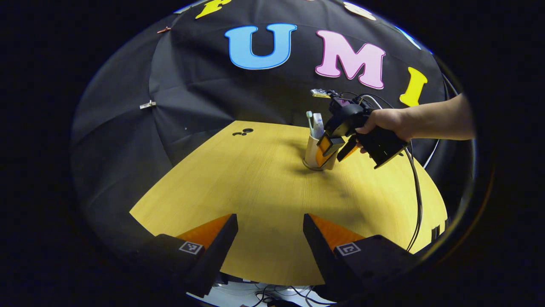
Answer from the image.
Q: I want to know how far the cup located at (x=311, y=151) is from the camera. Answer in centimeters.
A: 38.2
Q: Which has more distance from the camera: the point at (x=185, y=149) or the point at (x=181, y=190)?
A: point at (x=185, y=149)
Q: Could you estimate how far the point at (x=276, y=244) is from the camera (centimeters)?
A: 20.3
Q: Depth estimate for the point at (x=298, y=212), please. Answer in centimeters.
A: 27.1
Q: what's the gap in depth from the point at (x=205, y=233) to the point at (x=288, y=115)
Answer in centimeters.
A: 57.8
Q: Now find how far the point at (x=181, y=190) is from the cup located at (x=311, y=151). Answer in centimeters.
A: 38.3
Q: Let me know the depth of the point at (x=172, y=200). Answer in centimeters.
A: 26.0
